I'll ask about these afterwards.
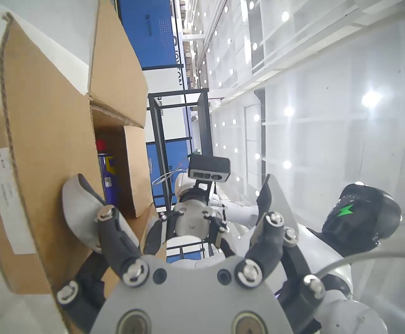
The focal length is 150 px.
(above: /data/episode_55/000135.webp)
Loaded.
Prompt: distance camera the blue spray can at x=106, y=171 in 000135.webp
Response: 1.3 feet.

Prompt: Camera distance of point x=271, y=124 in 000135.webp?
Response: 16.2 feet.

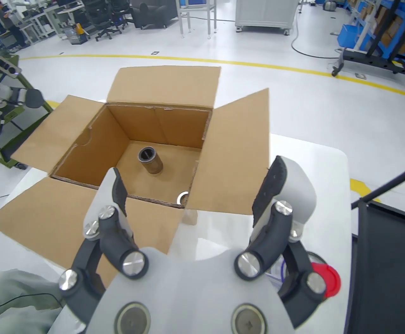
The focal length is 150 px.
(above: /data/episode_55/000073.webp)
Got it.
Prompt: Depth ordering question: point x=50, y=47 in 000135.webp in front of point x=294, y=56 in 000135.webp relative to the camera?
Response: Yes.

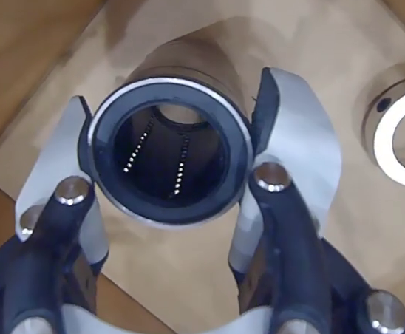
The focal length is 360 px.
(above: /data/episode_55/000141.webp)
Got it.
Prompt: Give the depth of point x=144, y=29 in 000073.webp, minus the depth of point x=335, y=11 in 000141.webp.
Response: 9.9 feet.

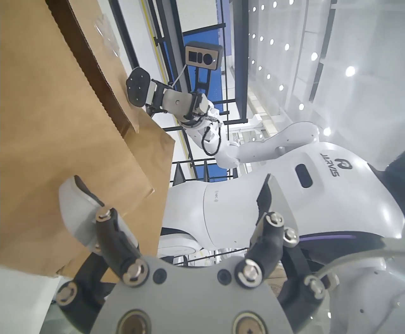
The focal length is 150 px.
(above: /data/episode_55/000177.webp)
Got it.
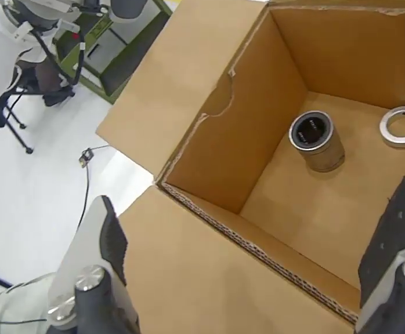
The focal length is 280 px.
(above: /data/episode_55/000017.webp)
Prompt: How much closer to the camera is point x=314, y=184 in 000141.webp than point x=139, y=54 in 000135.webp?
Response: 8.9 feet.

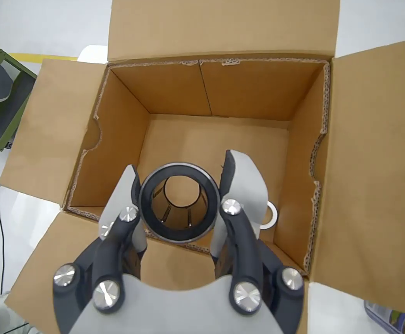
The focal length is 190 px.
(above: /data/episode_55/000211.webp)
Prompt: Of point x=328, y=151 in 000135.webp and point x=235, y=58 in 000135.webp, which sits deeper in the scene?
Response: Point x=235, y=58 in 000135.webp.

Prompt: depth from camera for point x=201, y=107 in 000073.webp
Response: 1.2 feet.

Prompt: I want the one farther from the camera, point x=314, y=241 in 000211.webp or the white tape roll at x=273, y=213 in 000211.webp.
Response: The white tape roll at x=273, y=213 in 000211.webp.

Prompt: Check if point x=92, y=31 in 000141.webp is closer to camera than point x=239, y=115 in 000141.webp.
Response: No.

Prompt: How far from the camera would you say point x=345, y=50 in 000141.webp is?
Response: 0.5 feet.

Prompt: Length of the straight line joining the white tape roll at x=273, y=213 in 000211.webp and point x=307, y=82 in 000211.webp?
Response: 0.7 feet.

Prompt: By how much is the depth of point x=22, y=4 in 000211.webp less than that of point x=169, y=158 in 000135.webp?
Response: 5.5 feet.

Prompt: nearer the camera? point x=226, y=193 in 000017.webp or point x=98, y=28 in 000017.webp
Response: Point x=226, y=193 in 000017.webp.

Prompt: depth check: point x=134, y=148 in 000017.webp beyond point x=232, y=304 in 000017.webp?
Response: Yes.

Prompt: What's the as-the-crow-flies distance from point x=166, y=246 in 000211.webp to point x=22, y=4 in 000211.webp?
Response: 10.5 feet.

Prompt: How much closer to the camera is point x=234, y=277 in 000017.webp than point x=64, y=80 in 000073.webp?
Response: 6.2 feet.

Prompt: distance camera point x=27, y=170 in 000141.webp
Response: 0.6 feet.

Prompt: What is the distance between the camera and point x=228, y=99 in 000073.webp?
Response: 5.1 feet.

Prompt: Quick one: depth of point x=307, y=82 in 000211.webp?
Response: 0.8 feet.

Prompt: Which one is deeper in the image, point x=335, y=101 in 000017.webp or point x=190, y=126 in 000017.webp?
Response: Point x=335, y=101 in 000017.webp.

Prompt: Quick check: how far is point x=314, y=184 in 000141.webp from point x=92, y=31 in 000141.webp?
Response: 0.4 feet.

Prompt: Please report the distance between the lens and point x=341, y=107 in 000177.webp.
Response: 11.0 feet.

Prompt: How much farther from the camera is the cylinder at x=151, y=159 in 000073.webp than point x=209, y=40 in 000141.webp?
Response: 0.8 feet.

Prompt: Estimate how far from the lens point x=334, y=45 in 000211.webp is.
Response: 0.7 feet.

